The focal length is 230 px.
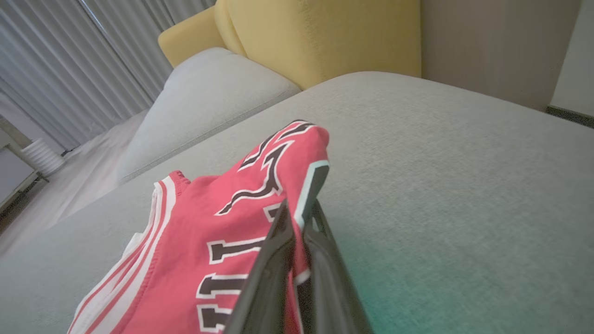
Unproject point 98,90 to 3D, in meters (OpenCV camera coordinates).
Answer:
(-2.636, -1.266, 2.927)

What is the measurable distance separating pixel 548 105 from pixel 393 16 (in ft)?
1.77

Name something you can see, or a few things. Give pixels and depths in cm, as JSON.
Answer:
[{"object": "garment", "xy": [209, 213], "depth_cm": 13.7}]

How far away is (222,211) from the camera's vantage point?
13.3cm

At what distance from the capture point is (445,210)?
0.526 ft

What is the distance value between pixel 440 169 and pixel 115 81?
3986mm

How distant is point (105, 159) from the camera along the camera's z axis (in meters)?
2.05

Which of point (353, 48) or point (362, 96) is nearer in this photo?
point (362, 96)

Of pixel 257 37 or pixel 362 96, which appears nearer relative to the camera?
pixel 362 96

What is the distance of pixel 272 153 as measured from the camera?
0.379 feet

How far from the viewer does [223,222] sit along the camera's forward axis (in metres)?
0.12

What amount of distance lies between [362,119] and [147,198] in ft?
0.97

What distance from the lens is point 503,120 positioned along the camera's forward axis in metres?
0.20

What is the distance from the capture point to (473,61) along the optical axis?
0.51 m

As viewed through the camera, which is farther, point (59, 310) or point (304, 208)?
point (59, 310)

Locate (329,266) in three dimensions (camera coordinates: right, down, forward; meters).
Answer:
(0.009, 0.023, 0.066)

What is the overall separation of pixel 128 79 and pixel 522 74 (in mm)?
3904

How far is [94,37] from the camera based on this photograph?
264.5cm
